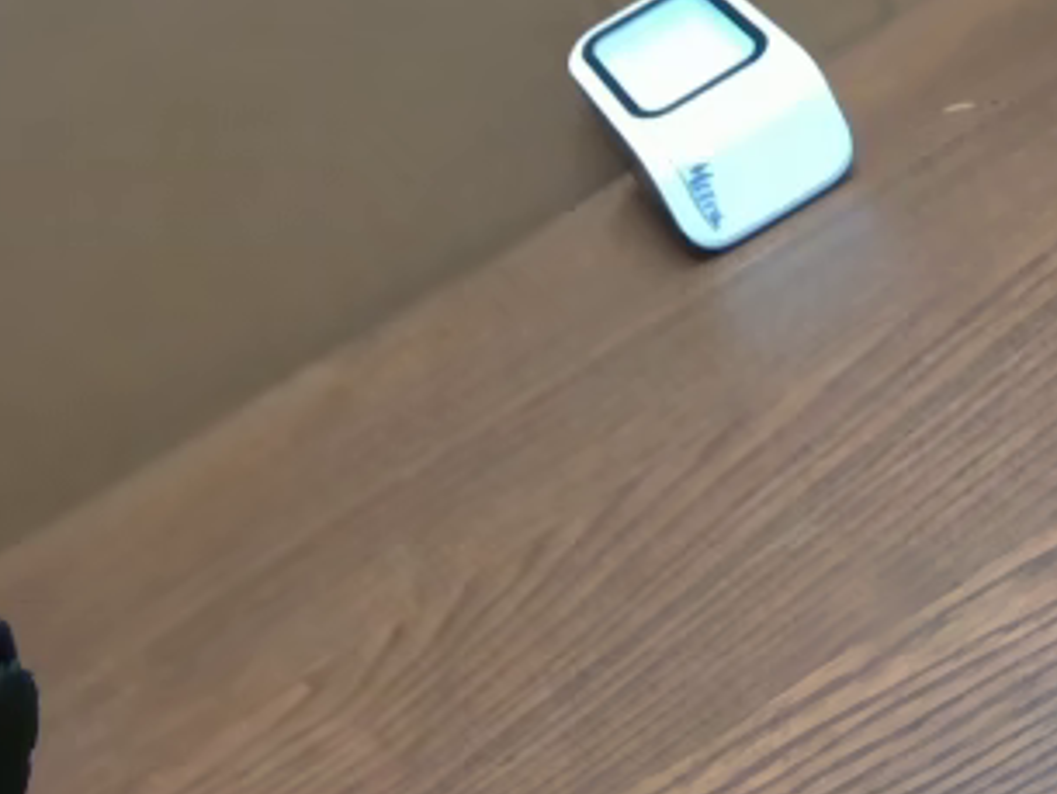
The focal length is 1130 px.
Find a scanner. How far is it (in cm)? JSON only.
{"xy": [712, 109], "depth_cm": 49.9}
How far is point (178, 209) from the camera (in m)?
0.609
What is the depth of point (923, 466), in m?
0.347
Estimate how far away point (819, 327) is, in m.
0.433
